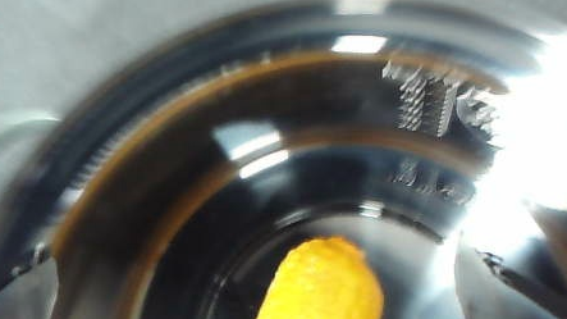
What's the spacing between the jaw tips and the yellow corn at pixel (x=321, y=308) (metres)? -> 0.077 metres
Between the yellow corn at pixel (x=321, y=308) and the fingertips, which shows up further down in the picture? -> the yellow corn at pixel (x=321, y=308)
